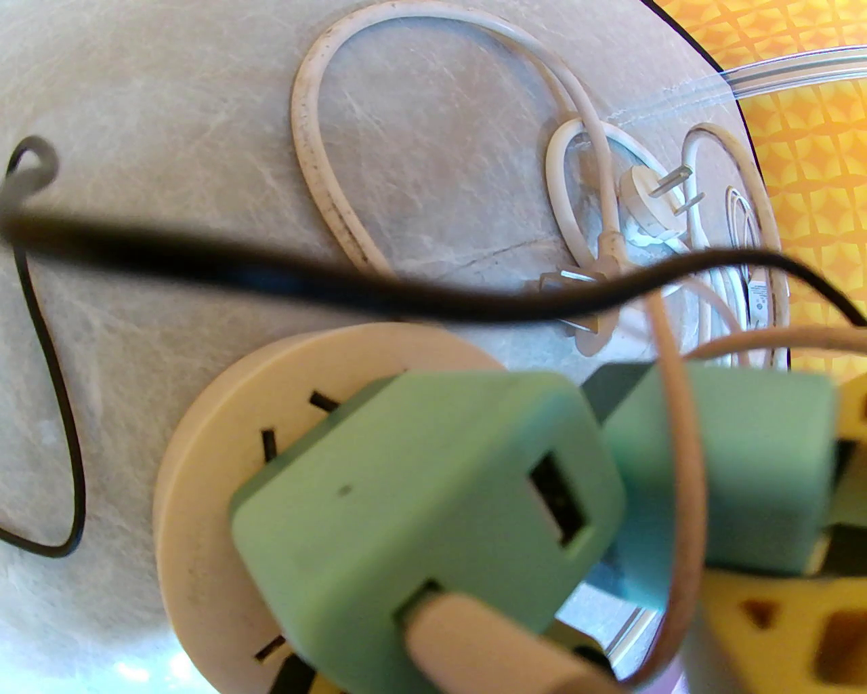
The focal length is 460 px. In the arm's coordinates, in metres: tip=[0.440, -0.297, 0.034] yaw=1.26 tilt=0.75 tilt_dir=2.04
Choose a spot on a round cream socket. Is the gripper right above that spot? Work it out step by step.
Round cream socket: at (217, 475)
Going straight down, the gripper lands at: (409, 572)
Offset right in the picture ≈ -0.039 m
Offset up in the picture ≈ 0.025 m
Picture right, in the arm's axes = (cos(yaw), sin(yaw)) = (cos(1.26), sin(1.26)) = (0.306, 0.952)
Picture up, in the arm's axes = (-sin(yaw), cos(yaw)) = (-0.952, 0.306)
Move = offset right × picture right + offset up × picture up = -0.039 × (0.306, 0.952) + 0.025 × (-0.952, 0.306) = (-0.036, -0.029) m
Goal = tip + move = (0.440, -0.297) + (-0.036, -0.029) = (0.404, -0.326) m
Distance to move = √((-0.036)² + (-0.029)²) = 0.046 m
Lined up (within 0.02 m)? 0.046 ≥ 0.02, so no
